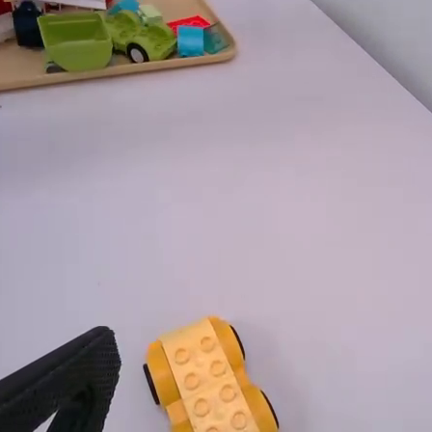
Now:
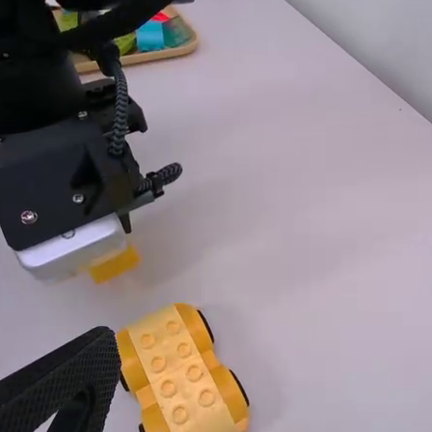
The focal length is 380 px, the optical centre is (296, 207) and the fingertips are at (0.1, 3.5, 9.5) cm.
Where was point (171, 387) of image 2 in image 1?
[205, 407]
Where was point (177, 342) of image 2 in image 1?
[212, 360]
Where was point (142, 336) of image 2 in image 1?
[177, 350]
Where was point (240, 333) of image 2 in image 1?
[270, 351]
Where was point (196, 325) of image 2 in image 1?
[229, 341]
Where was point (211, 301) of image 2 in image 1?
[242, 316]
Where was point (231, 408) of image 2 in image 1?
[262, 430]
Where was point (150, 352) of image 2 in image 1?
[184, 367]
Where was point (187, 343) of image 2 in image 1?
[221, 361]
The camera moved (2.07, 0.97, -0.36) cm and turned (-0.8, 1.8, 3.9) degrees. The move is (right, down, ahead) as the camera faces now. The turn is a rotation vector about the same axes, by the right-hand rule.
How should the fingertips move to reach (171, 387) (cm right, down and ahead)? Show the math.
Match in image 1: (205, 407)
Lens distortion: small
With the camera's turn undone = (205, 407) rotated by (0.8, -1.8, -3.9) degrees = (207, 408)
Shift in x = 207 − 171 = 36 px
Pixels from centre = 207 − 296 = -89 px
Depth = (focal length × move right − pixels from centre × move ahead) / shift = (380 × 2.07 − (-89) × (-0.36)) / 36 = (786.6 − 32.04) / 36 = 754.56 / 36 = 21.0 cm
Right of the camera ≈ -7.0 cm
Down from the camera ≈ 10.1 cm
From the fingertips = (right, down, depth) − fingertips = (-7.0, 10.1, 21.0) − (0.1, 3.5, 9.5) = (-7.1, 6.6, 11.5) cm
Between the fingers? no
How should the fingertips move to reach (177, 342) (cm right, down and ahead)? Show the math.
Match in image 1: (212, 360)
Lens distortion: small
With the camera's turn undone = (212, 360) rotated by (0.8, -1.8, -3.9) degrees = (210, 361)
Shift in x = 210 − 177 = 33 px
Pixels from centre = 210 − 296 = -86 px
Depth = (focal length × move right − pixels from centre × move ahead) / shift = (380 × 2.07 − (-86) × (-0.36)) / 33 = (786.6 − 30.96) / 33 = 755.64 / 33 = 22.9 cm
Right of the camera ≈ -7.2 cm
Down from the camera ≈ 8.3 cm
From the fingertips = (right, down, depth) − fingertips = (-7.2, 8.3, 22.9) − (0.1, 3.5, 9.5) = (-7.3, 4.8, 13.4) cm
Between the fingers? no
